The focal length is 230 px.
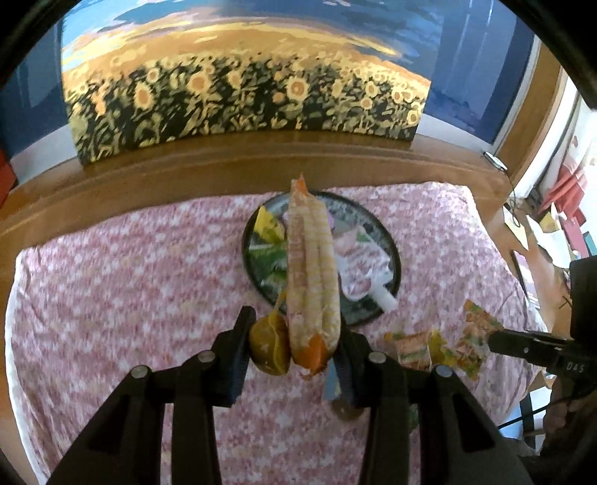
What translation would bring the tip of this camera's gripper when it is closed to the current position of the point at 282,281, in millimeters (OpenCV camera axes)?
(-5, -12, 56)

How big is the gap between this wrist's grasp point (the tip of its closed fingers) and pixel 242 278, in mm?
100

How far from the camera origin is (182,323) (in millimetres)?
183

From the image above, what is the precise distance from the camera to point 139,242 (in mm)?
212

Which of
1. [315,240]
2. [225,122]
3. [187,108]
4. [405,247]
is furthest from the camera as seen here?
[405,247]

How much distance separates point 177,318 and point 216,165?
15.9 cm

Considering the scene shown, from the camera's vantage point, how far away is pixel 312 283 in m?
0.091

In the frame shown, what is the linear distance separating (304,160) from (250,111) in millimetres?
87

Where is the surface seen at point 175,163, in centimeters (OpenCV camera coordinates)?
(-11.9, -9.5, 20.5)

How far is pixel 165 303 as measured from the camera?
0.622 ft

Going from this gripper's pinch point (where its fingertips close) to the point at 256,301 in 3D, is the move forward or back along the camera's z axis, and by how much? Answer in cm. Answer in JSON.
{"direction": "forward", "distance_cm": 7.7}

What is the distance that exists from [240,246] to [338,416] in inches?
7.52

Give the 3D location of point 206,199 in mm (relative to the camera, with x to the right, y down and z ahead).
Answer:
(-93, -62, 240)

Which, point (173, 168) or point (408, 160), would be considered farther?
point (408, 160)

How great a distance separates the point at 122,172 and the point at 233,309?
0.189m

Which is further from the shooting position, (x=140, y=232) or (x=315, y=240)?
(x=140, y=232)

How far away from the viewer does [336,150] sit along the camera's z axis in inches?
10.06

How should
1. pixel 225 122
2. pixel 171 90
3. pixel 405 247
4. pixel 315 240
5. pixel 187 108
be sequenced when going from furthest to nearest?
pixel 405 247 > pixel 225 122 > pixel 187 108 > pixel 171 90 > pixel 315 240

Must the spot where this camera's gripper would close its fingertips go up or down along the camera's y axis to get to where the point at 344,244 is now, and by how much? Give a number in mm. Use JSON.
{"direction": "up", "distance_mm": 45}

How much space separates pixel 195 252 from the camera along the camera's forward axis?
0.729 ft

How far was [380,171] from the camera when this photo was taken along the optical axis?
0.968 feet

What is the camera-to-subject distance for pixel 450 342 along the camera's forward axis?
7.91 inches

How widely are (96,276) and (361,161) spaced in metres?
0.353

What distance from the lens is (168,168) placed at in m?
0.203

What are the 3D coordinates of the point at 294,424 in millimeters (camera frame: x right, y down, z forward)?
(5, 137, 147)

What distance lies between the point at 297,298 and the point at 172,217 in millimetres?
201
